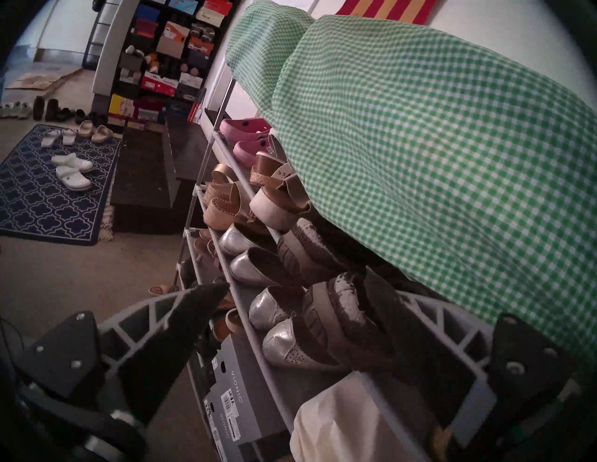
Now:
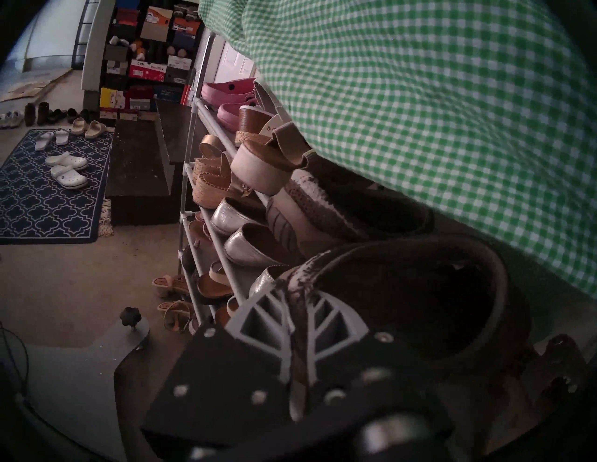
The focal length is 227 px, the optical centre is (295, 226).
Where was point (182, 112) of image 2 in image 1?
[190, 128]
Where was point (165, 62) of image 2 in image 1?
[177, 79]
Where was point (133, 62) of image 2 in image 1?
[147, 74]
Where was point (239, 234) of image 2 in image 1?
[245, 256]
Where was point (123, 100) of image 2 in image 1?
[132, 109]
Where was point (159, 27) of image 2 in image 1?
[175, 44]
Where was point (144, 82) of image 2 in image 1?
[154, 95]
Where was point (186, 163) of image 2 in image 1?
[197, 185]
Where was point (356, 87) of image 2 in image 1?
[349, 176]
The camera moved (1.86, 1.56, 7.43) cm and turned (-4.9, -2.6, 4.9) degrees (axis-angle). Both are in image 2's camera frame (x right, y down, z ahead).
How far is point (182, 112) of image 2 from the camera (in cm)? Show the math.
In image 1: (190, 128)
Lens distortion: too large to triangulate
Estimated depth ≈ 148.3 cm
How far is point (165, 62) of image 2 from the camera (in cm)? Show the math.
In image 1: (177, 79)
Lens distortion: too large to triangulate
Estimated depth ≈ 155.8 cm
